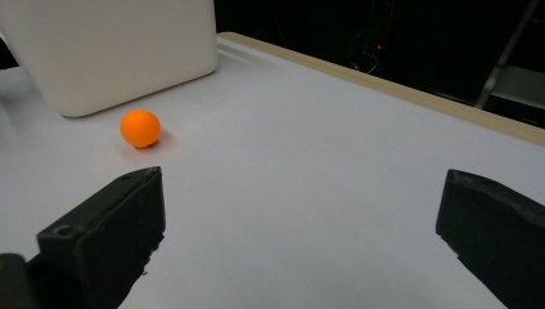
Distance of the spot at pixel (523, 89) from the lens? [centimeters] The spot at pixel (523, 89) is at a depth of 116.8 centimeters.
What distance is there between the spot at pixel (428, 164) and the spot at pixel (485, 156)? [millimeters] distance from the spot at pixel (428, 164) to the spot at pixel (485, 156) is roughly 62 millimeters
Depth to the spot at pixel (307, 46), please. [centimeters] The camera is separated from the spot at pixel (307, 46) by 154.1 centimeters.
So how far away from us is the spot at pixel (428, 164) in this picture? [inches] The spot at pixel (428, 164) appears at a camera distance of 10.7 inches.
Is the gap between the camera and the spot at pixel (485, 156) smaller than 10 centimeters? nope
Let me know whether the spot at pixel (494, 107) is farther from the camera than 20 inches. yep
